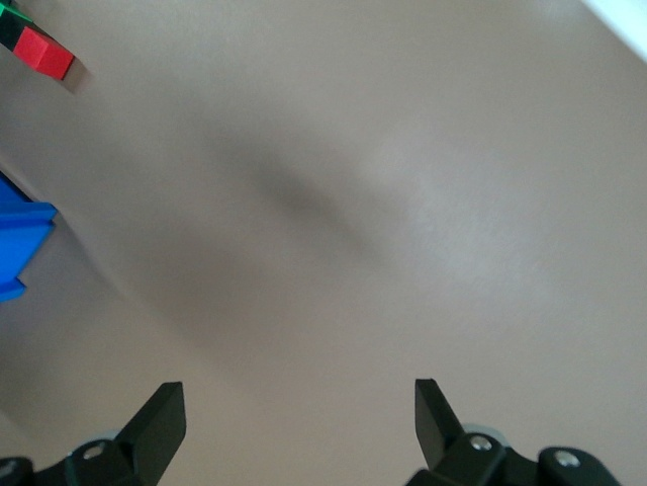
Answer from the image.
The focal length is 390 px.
Compared with the spot at x=407, y=263, is the spot at x=75, y=298 farther from the camera? Reply YES or NO. YES
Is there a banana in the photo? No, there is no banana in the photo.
Camera-to-red cube located at x=41, y=51 range? In m, please. A rough figure will do. Just the number. 0.44
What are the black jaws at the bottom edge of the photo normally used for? Gripping and picking up objects
Tell me the distance from the camera to the spot at x=479, y=269. In m, please. A rough figure will do. Just the number. 0.43
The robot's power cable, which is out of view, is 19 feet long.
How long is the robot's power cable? The robot's power cable is 19 feet long.
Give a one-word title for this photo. Gripper
